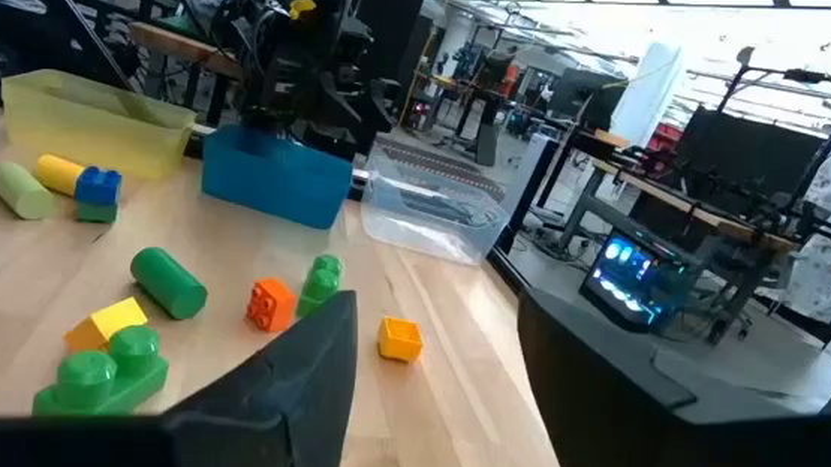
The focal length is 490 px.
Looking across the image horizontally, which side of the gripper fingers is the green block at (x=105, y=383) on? left
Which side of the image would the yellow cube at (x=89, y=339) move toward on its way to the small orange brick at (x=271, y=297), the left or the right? right
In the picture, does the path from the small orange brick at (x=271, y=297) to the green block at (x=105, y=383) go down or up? down
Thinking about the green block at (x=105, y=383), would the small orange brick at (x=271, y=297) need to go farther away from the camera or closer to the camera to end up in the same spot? closer
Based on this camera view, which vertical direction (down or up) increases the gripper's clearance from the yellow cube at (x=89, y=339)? up
